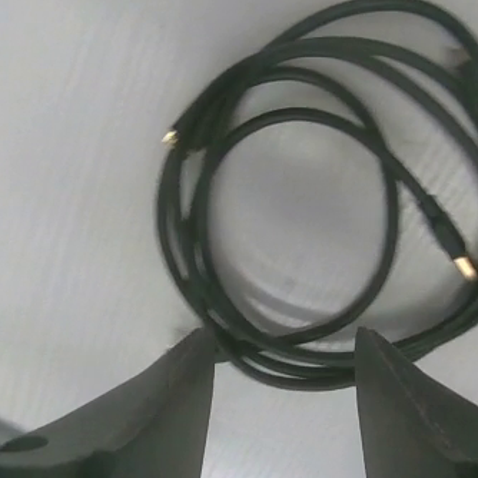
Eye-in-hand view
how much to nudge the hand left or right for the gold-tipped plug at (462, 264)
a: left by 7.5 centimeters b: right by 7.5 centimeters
b
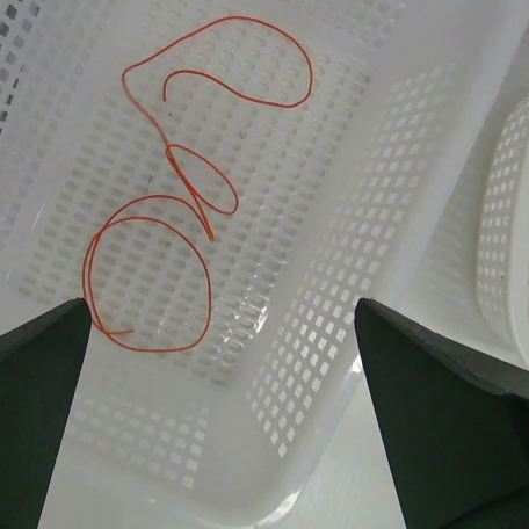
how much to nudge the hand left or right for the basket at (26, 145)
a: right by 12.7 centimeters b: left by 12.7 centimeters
b
